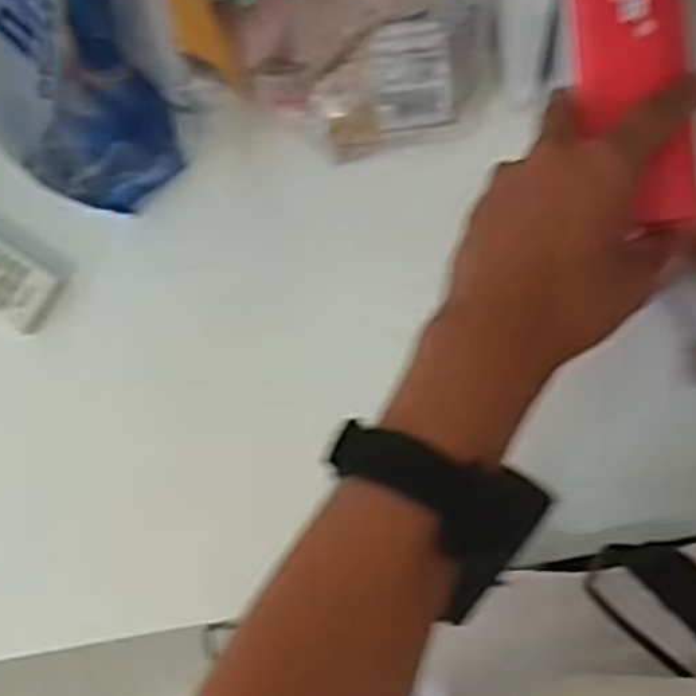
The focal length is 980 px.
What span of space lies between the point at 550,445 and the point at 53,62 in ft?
1.256

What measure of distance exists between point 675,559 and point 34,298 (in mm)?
445

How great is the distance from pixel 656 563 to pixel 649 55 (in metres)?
0.264

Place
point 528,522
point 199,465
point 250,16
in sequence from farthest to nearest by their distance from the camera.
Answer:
point 199,465 → point 250,16 → point 528,522

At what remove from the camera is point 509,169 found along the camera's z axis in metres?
0.421

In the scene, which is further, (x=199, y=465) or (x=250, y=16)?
(x=199, y=465)

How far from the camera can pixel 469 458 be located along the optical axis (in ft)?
1.160

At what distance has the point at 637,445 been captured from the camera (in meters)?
0.652

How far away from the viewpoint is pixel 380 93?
619 millimetres

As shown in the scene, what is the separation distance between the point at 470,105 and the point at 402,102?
0.167 ft

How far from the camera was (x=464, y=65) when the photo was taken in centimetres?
61.8

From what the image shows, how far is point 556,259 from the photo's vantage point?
37.8 cm

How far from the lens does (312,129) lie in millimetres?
648

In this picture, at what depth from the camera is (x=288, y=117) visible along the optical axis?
0.647m

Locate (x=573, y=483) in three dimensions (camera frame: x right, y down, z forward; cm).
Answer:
(15.6, 9.4, 66.4)

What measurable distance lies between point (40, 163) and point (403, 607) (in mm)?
338

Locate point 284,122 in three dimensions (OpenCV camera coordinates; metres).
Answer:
(-0.040, -0.143, 0.653)

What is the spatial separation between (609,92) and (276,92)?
253 millimetres

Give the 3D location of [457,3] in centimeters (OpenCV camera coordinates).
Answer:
(6.4, -19.6, 58.2)

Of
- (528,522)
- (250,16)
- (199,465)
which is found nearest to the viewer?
(528,522)

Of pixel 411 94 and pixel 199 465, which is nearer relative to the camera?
pixel 411 94

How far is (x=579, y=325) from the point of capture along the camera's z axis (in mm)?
385
